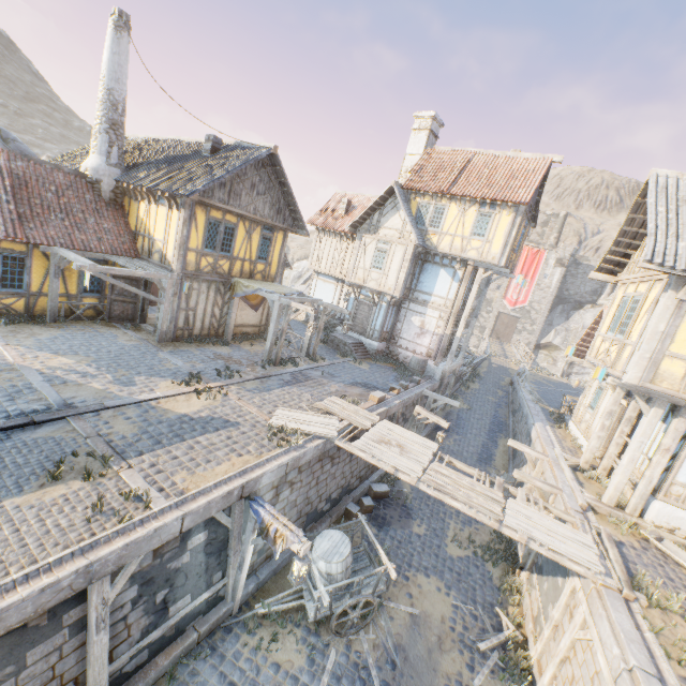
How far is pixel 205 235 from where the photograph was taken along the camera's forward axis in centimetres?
1417

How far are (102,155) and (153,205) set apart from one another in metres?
3.11

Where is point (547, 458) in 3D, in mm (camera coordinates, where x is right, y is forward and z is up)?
(7739, 13000, -4367)

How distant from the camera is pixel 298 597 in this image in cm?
880

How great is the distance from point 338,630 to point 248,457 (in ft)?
15.4

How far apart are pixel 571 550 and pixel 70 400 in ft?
41.5

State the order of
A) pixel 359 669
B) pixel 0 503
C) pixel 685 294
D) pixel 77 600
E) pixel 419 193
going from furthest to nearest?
1. pixel 419 193
2. pixel 685 294
3. pixel 359 669
4. pixel 0 503
5. pixel 77 600

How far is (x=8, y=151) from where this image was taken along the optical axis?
12344 millimetres

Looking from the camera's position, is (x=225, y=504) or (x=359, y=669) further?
(x=359, y=669)

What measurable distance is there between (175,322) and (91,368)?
421 cm

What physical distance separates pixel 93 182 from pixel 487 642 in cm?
2102

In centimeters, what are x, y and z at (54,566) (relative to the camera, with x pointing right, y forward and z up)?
(-407, 483, -315)

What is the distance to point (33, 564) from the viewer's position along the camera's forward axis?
4848 mm

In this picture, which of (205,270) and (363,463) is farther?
(205,270)

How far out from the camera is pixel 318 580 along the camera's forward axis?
25.1 ft

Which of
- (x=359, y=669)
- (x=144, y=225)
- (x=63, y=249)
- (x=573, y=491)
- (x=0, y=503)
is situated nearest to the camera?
(x=0, y=503)

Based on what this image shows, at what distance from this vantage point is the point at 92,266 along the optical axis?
1120 cm

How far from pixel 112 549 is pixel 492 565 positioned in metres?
11.5

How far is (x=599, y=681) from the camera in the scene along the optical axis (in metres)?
6.25

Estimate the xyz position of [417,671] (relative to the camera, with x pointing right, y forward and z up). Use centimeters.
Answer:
(171, 787, -754)

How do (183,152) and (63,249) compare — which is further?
(183,152)

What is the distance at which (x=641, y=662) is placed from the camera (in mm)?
5676

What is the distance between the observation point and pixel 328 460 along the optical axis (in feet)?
35.8
